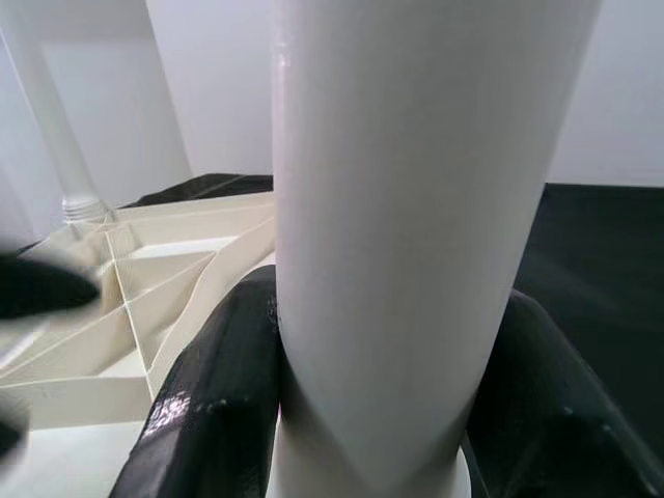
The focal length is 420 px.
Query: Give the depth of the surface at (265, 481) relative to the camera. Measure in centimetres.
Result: 6.0
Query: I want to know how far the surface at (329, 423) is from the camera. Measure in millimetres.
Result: 62
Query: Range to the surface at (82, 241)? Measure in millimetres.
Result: 454
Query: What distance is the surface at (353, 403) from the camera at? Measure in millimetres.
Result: 59
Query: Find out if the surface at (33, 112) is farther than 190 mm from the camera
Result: yep
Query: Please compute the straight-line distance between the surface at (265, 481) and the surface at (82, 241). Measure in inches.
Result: 18.8
